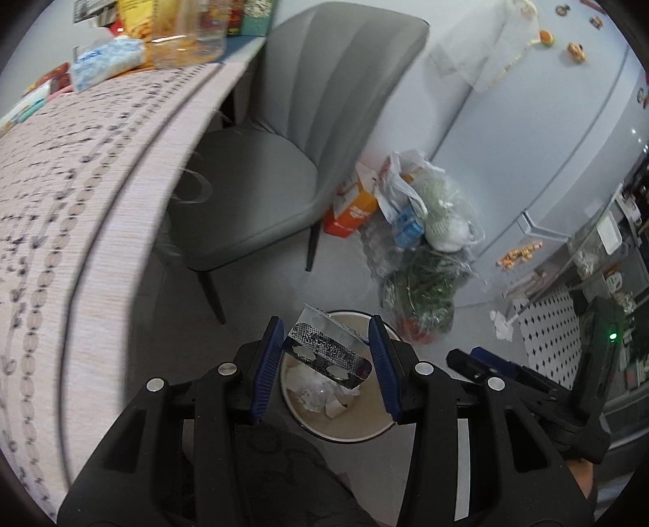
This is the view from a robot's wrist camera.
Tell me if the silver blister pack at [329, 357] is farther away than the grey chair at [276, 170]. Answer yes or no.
No.
